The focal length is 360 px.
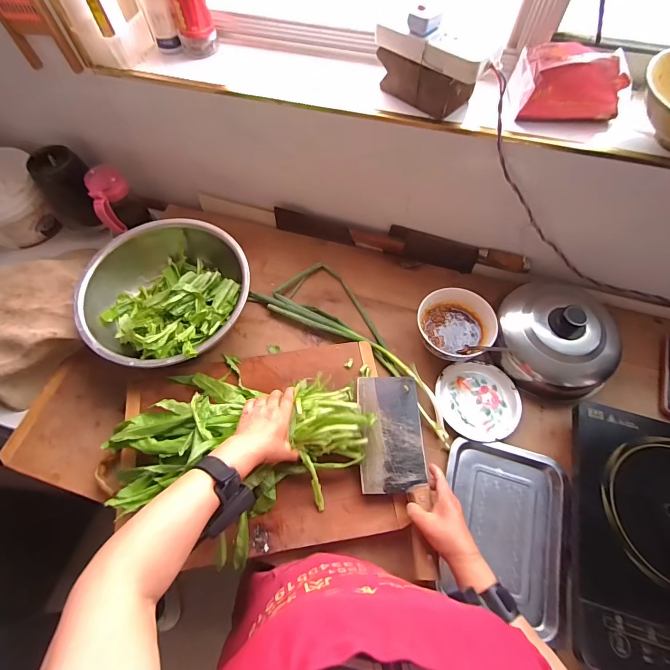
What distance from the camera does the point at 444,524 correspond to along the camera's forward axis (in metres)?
0.470

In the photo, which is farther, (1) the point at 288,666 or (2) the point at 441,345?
(2) the point at 441,345

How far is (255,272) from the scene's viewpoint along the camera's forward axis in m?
0.771

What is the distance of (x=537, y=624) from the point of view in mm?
498

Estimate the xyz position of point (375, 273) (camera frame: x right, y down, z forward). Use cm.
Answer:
(8.7, -13.3, 77.5)

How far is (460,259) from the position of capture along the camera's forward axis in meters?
0.761

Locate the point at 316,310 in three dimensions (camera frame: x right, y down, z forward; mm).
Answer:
(-36, -50, 715)

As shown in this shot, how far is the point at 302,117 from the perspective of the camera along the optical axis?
779 millimetres

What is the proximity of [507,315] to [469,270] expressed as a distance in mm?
131

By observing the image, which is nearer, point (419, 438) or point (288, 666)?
point (288, 666)

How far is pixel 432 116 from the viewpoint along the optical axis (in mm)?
561

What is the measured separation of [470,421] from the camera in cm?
62.3

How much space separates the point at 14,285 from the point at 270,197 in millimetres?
568

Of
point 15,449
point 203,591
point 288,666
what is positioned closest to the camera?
point 288,666

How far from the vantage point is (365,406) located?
60.0 centimetres

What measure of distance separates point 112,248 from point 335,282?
42.7 centimetres

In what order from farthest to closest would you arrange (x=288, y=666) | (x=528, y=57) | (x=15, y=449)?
(x=15, y=449) → (x=528, y=57) → (x=288, y=666)

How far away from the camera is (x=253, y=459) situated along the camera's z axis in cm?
47.1

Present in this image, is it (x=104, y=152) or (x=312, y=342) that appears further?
(x=104, y=152)

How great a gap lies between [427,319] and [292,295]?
0.275m

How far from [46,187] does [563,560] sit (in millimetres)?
1163

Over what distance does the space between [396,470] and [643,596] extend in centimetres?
34.4

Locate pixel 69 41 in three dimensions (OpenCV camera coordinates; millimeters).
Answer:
(-449, -496, 606)
